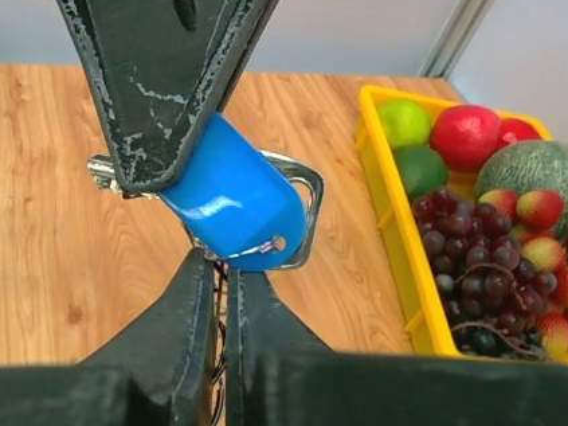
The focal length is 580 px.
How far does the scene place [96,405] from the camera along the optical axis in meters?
0.03

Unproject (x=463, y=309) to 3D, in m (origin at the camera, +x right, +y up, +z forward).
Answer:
(0.153, -0.083, 0.519)

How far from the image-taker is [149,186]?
11.8 cm

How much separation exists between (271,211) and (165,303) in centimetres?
2.9

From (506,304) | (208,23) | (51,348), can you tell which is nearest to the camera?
(208,23)

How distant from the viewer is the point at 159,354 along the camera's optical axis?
8.2 centimetres

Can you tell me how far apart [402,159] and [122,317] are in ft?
1.13

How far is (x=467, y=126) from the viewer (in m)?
0.66

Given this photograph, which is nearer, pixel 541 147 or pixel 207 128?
pixel 207 128

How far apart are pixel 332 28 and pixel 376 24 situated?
0.07 metres

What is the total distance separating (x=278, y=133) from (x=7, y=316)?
1.241 ft

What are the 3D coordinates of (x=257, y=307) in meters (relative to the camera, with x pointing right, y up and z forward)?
(-0.005, -0.017, 0.104)

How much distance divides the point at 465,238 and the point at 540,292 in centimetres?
7.4

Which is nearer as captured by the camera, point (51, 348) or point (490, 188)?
point (51, 348)

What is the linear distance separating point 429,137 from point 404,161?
0.235ft

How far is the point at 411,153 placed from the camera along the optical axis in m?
0.64

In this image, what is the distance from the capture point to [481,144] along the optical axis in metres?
0.66

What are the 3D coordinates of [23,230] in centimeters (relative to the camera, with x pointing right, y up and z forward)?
(-22.8, -1.5, 48.3)

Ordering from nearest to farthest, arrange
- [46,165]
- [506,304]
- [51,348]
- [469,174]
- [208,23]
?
1. [208,23]
2. [51,348]
3. [506,304]
4. [46,165]
5. [469,174]

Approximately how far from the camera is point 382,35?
0.86 m

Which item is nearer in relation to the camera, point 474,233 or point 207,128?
point 207,128

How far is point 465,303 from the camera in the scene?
0.52m

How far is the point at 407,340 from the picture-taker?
53.5cm
